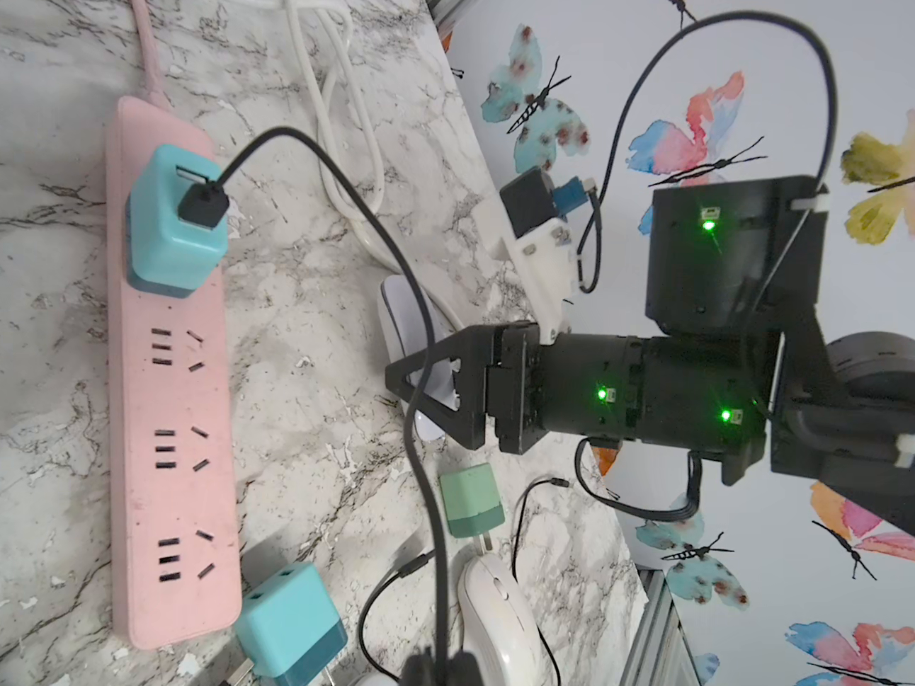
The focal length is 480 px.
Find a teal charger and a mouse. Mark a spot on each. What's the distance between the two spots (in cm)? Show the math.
Teal charger: at (292, 634), depth ≈ 22.3 cm
Mouse: at (500, 619), depth ≈ 34.0 cm
Difference in the image plane ≈ 12.3 cm
Depth difference = 34.0 − 22.3 = 11.7 cm
Straight-line distance = √(difference in the image plane² + depth difference²) = √(12.3² + 11.7²) = 17.0 cm
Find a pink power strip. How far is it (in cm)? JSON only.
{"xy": [174, 505], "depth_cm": 19.8}
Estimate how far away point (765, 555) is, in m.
0.57
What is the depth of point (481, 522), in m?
0.35
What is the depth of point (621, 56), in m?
0.51
